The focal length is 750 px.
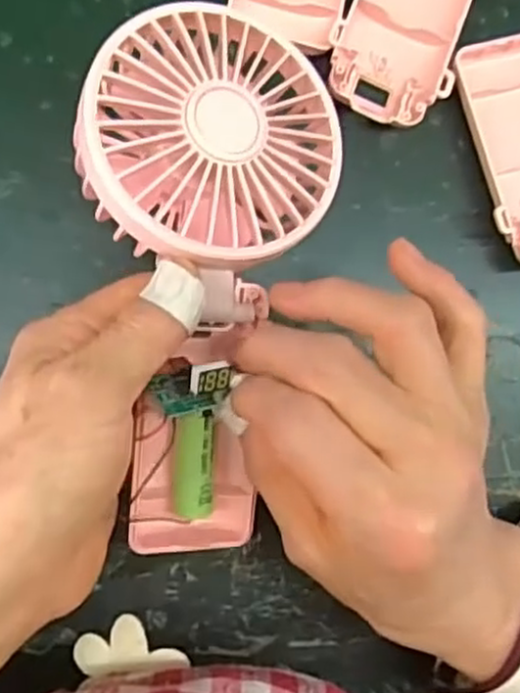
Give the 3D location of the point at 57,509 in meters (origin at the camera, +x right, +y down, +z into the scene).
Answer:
(-0.053, 0.043, 0.198)

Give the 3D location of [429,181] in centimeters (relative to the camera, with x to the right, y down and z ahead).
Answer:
(7.1, -6.9, 31.5)

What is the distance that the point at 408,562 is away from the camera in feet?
0.685

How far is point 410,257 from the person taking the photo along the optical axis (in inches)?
9.42

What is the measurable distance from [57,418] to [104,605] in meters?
0.114

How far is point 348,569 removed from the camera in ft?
0.742

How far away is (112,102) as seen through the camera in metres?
0.230

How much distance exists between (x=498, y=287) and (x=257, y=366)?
0.133 m

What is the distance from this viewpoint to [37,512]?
19.5 cm

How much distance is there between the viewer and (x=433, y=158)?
0.316m

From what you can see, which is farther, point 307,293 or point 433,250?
point 433,250

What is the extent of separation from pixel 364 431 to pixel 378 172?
13.5cm

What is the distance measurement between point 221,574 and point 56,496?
11.3 cm

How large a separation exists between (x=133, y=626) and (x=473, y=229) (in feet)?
0.670

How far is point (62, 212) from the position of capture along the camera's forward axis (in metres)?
0.285

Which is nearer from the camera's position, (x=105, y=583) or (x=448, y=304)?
(x=448, y=304)

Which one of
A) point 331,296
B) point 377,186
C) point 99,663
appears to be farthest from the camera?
point 377,186

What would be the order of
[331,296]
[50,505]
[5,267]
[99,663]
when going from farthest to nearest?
[5,267]
[99,663]
[331,296]
[50,505]

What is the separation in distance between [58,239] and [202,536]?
0.406ft

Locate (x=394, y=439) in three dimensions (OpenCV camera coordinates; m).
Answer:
(0.038, 0.026, 0.215)

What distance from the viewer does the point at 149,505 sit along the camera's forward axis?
0.875 ft

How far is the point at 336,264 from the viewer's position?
305 mm

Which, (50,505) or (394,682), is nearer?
(50,505)
